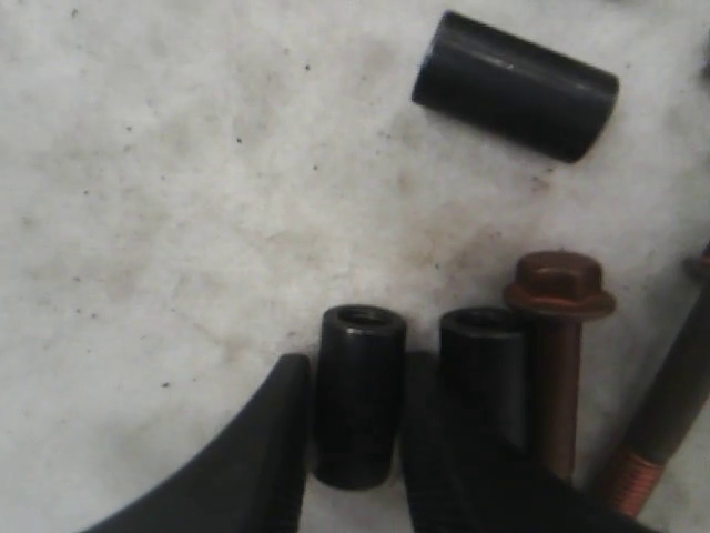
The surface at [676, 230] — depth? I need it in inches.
4.4 inches
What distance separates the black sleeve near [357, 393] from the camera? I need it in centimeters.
10.7 centimeters
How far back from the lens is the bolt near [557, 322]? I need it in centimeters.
10.3 centimeters
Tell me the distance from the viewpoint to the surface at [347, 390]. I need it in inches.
4.2 inches
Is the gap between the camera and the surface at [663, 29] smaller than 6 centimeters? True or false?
false
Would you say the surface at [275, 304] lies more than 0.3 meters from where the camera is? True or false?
false
